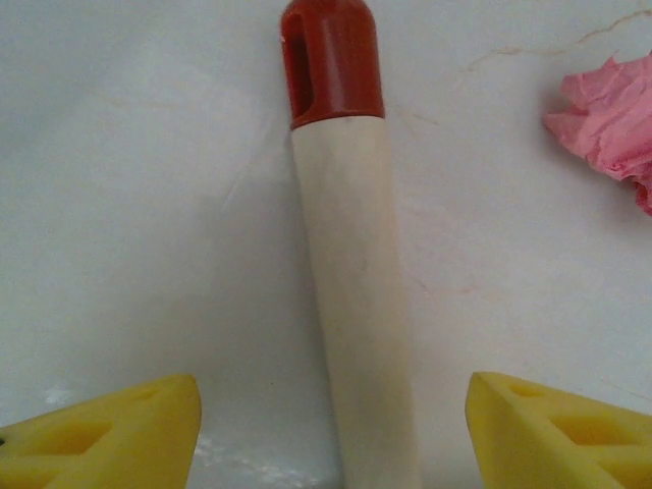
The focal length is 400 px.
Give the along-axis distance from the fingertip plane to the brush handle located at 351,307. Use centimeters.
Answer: 1.2 cm
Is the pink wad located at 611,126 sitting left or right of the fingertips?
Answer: right
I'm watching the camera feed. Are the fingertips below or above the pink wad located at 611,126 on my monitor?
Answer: below
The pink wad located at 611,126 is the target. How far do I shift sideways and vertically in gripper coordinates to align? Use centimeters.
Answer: right by 7.3 cm; up by 5.5 cm
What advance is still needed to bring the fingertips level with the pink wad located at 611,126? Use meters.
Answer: 0.039 m
